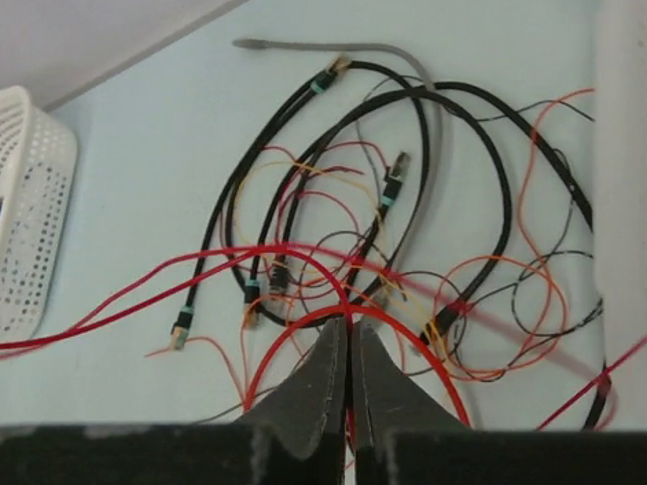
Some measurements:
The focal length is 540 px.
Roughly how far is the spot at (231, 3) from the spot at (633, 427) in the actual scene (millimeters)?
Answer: About 598 millimeters apart.
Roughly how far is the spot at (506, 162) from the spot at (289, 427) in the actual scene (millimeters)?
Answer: About 341 millimeters apart.
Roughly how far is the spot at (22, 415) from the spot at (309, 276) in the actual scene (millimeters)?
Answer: About 449 millimeters apart.
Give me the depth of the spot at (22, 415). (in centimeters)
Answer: The depth is 66.0 centimeters.
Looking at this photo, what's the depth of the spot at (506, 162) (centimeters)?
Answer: About 37.7 centimeters from the camera.
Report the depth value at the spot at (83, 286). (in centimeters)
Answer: 66.0 centimeters.
